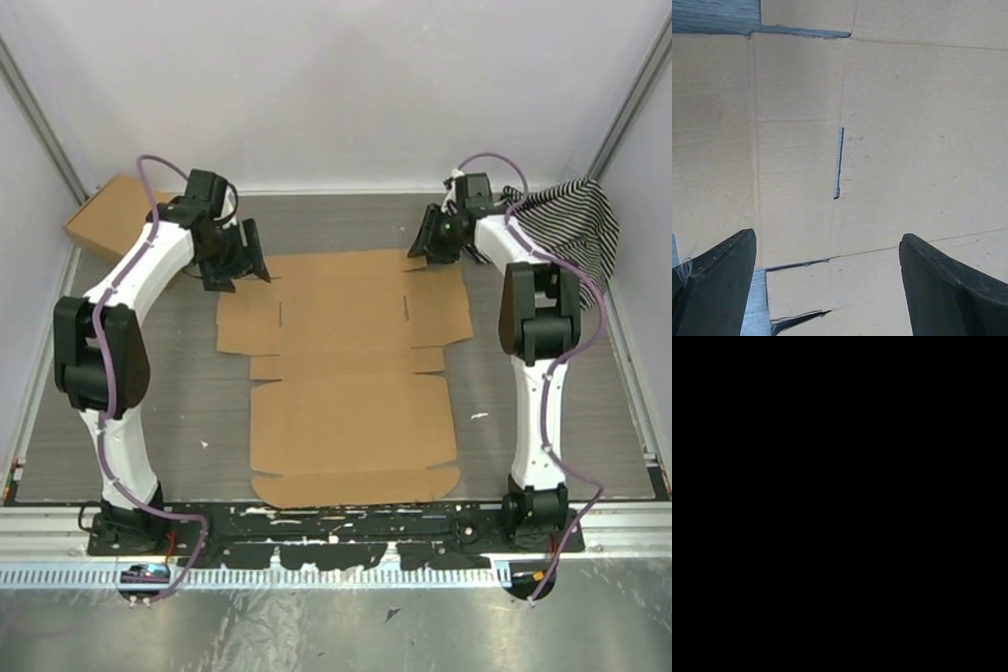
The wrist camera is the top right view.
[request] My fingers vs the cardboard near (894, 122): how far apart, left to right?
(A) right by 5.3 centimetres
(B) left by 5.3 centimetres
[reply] A
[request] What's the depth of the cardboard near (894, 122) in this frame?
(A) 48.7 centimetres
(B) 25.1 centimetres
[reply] B
